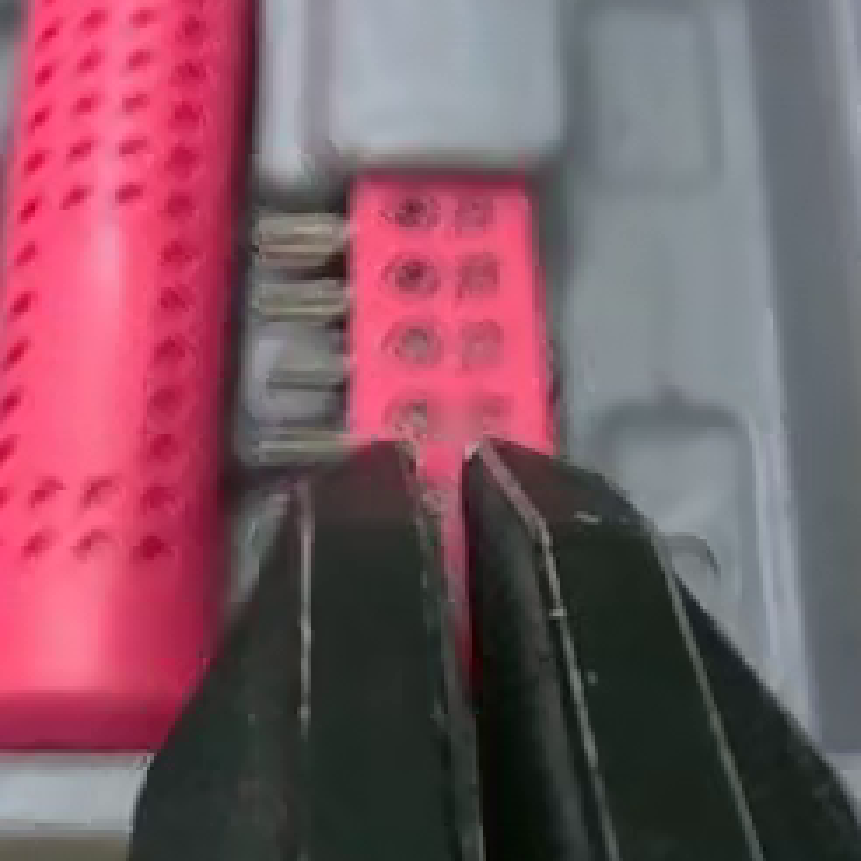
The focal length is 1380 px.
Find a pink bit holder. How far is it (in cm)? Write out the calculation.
Location: (453, 316)
Opposite edges: (351, 386), (554, 386)
Size in pixels = 554 - 351 = 203 px
True size ≈ 1.7 cm
Distance from the camera = focal length × true size / size in pixels = 1380 × 1.7 / 203 = 11.6 cm
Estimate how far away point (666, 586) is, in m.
0.074
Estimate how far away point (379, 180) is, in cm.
12.1
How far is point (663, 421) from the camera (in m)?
0.130
